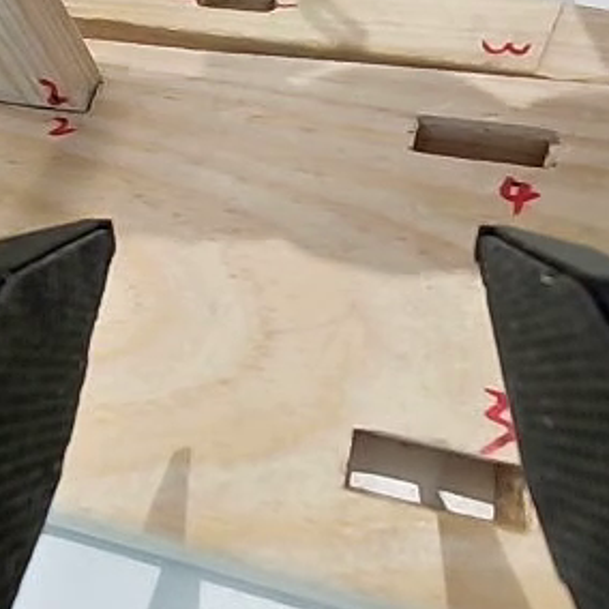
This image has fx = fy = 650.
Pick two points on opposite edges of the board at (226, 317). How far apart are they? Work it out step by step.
Real size: about 14.1 cm
Edge pixels: (161, 547), (300, 60)
Size in pixels = sqrt((300 - 161)^2 + (547 - 60)^2) = 506 px
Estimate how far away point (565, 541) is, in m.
0.072
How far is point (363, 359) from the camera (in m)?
0.149
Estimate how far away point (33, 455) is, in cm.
7.4
